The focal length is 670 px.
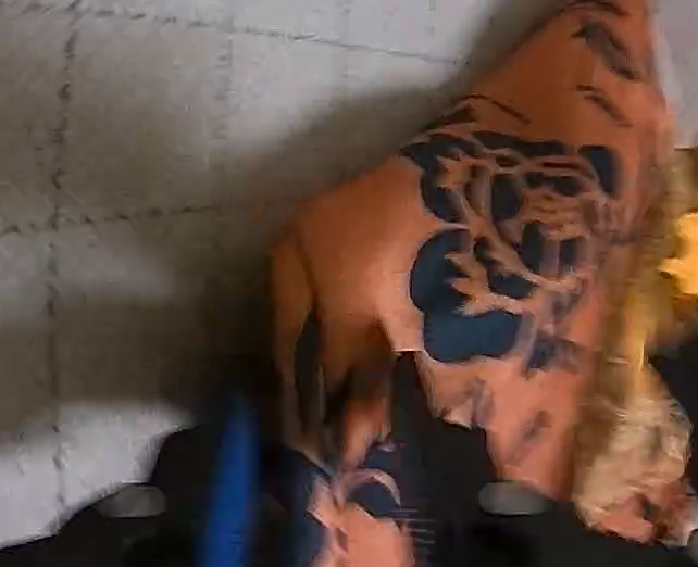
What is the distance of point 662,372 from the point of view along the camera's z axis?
0.242 metres

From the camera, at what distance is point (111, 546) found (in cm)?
7.1

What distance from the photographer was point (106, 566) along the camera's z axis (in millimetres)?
68

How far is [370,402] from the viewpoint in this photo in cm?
13.1

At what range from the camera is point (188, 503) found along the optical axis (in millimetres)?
80

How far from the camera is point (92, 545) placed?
0.071 m

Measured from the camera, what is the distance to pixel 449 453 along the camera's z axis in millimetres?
95

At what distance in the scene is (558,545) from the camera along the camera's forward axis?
7.1 centimetres
